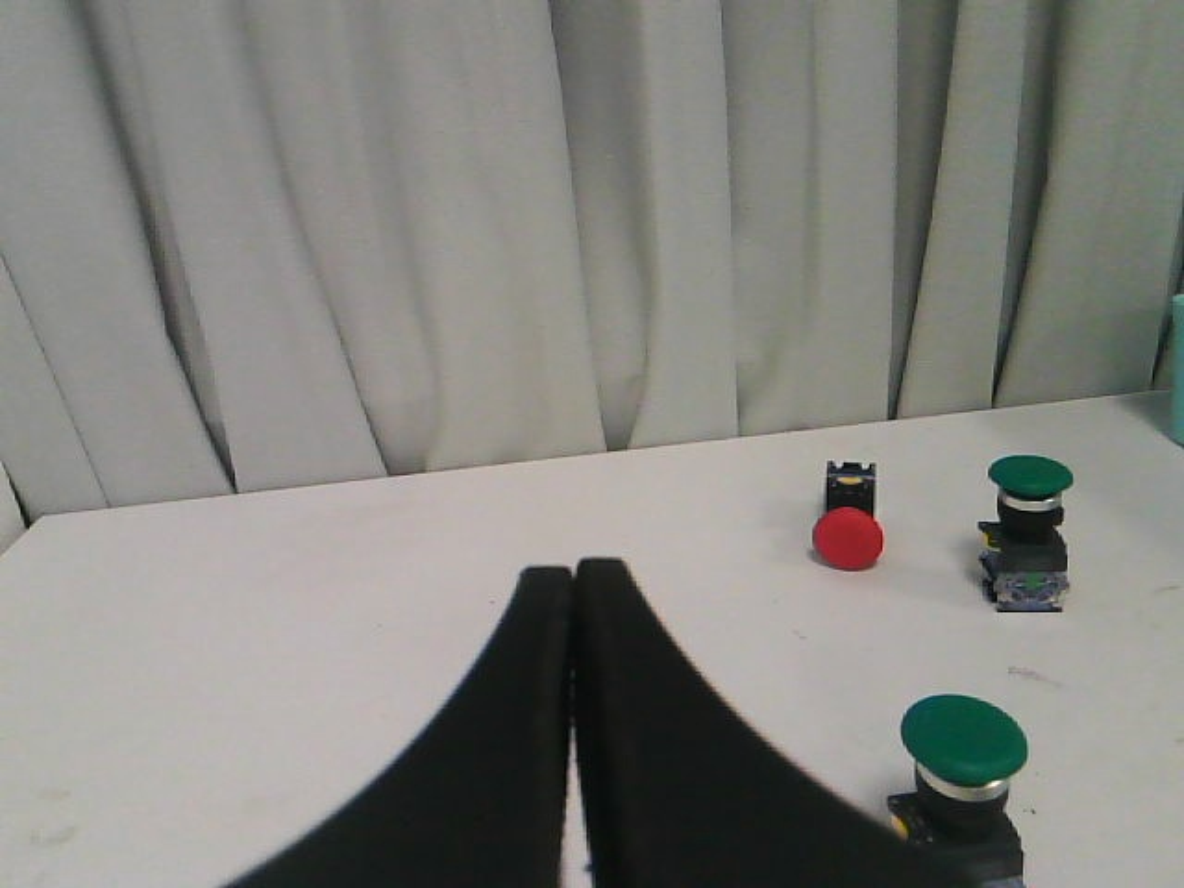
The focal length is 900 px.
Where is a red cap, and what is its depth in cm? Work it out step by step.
Location: (848, 537)
Opposite edges: (813, 538), (883, 538)
Size in pixels = 883 - 813 = 70 px
True size ~ 3.8 cm
Distance from the camera = focal length * true size / size in pixels = 900 * 3.8 / 70 = 48.9 cm
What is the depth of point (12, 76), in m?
0.535
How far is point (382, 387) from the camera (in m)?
0.653
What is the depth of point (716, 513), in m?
0.595
